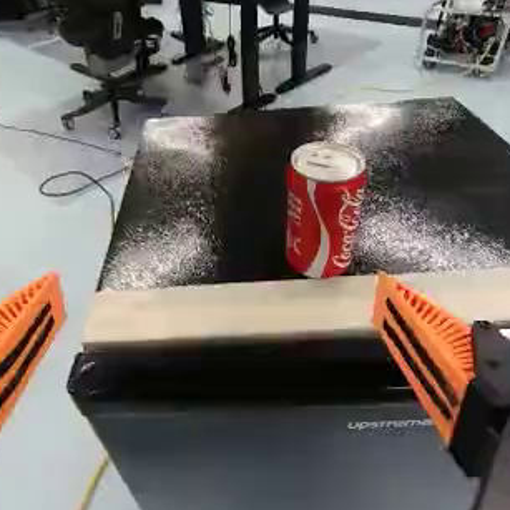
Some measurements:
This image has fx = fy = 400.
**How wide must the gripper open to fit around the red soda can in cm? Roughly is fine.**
The red soda can is roughly 6 centimetres across.

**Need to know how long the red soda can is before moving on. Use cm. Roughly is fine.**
Along its longest axis, the red soda can measures 11 centimetres.

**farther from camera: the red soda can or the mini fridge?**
Comparing the mini fridge and the red soda can, the more distant object is the mini fridge.

